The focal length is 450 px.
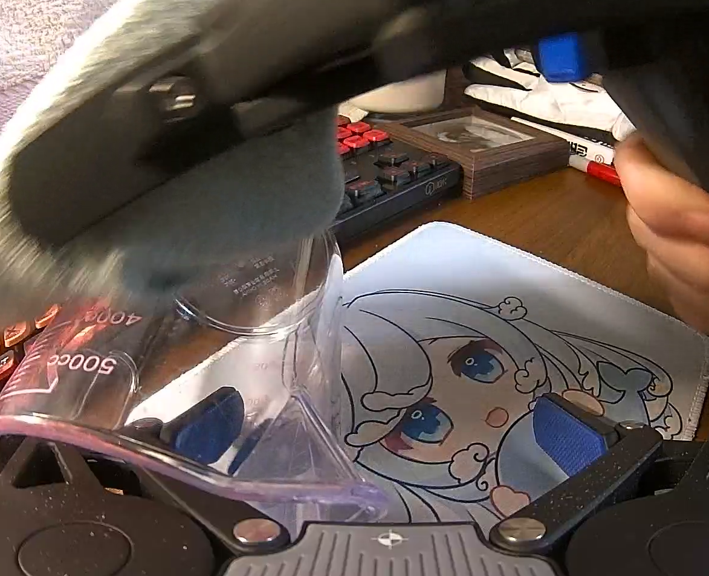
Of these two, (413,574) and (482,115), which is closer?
(413,574)

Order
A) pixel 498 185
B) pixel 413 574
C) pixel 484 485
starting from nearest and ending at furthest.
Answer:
1. pixel 413 574
2. pixel 484 485
3. pixel 498 185

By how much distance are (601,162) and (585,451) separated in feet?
0.955

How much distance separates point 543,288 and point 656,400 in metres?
0.082

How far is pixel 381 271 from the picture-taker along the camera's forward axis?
22.5 cm

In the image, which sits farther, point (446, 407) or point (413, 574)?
point (446, 407)

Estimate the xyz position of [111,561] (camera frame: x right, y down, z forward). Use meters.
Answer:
(-0.035, 0.038, 0.048)

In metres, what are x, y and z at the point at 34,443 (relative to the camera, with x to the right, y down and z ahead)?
(-0.070, 0.033, 0.076)

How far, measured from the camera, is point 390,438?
157 mm

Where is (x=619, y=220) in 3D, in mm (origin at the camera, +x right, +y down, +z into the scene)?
(179, -46, 268)

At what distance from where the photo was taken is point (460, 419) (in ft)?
0.529

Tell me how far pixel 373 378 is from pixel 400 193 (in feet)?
0.389

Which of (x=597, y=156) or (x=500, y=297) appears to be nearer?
(x=500, y=297)

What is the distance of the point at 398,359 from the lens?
18.6cm

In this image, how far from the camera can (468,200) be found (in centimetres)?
28.5

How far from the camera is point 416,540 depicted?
2.26 inches

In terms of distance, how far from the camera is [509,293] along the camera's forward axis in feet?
0.700

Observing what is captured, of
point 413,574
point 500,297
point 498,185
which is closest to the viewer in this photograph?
point 413,574

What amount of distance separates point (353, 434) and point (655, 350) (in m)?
0.146

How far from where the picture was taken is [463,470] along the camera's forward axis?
14.5cm

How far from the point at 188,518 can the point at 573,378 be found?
163mm

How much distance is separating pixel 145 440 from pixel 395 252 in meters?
0.173

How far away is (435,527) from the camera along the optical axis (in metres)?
0.060
